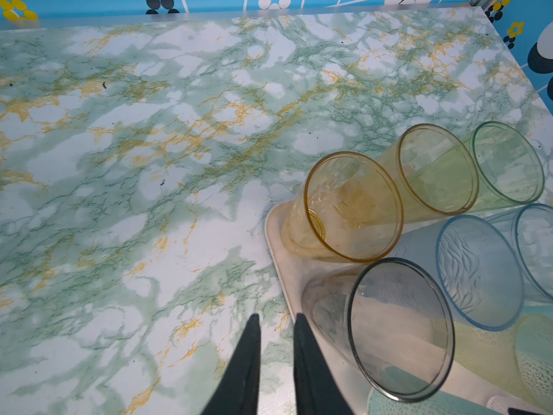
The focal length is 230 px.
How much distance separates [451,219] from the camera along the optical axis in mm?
200

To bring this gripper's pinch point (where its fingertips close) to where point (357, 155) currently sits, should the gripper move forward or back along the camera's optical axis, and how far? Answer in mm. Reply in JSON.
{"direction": "forward", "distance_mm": 95}

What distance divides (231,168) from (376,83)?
310 millimetres

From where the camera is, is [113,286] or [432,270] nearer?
[432,270]

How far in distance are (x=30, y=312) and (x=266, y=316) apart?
24.1cm

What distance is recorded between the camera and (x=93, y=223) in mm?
264

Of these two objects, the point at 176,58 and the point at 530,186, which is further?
the point at 176,58

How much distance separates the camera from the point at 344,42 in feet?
1.41

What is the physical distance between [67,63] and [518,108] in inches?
32.40

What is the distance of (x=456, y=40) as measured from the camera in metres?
0.51

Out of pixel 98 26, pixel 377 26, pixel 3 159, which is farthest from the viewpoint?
pixel 377 26

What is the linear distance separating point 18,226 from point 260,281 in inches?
10.70

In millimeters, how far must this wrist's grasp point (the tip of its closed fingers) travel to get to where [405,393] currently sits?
129

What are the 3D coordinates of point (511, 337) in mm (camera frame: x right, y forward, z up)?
(227, 235, -118)

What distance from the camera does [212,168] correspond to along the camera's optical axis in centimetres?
31.2

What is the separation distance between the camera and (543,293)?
204 millimetres

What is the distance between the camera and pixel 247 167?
0.32m

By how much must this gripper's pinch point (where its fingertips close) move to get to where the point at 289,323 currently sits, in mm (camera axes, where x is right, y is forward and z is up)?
(17, 188, -84)

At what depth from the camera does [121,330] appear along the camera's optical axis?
0.811ft

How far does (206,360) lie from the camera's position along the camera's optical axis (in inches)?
10.15

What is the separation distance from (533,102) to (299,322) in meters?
0.74

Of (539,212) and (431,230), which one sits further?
(539,212)

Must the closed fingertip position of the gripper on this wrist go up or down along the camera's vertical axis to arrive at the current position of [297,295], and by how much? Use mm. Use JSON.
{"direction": "down", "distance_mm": 55}

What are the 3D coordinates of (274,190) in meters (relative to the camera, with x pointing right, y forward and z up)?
(-0.002, 0.324, 0.024)

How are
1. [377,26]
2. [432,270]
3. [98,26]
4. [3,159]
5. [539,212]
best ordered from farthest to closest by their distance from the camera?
1. [377,26]
2. [98,26]
3. [3,159]
4. [539,212]
5. [432,270]

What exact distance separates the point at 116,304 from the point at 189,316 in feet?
0.26

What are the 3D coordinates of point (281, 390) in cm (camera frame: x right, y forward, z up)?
(0.6, 26.7, -18.9)
